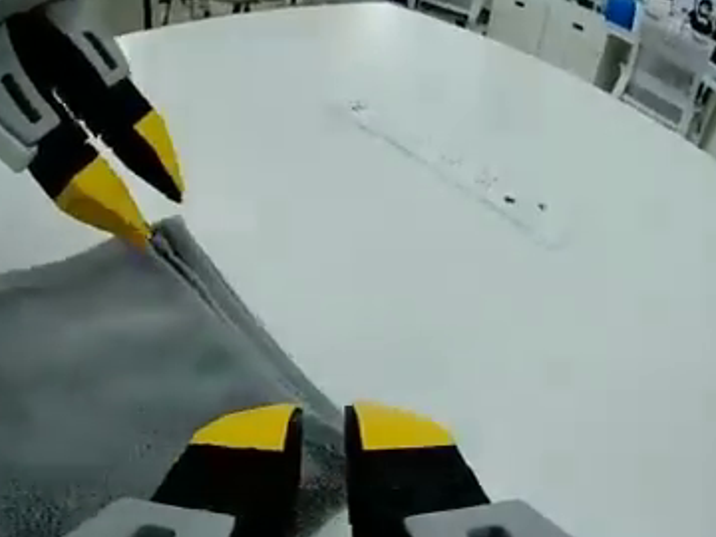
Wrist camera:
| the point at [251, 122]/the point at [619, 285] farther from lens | the point at [251, 122] |
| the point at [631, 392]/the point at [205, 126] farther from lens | the point at [205, 126] |
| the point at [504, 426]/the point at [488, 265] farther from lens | the point at [488, 265] |
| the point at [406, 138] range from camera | 0.416 meters |
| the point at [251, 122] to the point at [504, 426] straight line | 0.354 meters |
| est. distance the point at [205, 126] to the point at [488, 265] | 0.295 meters |
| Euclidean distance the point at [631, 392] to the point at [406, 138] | 0.316 meters |
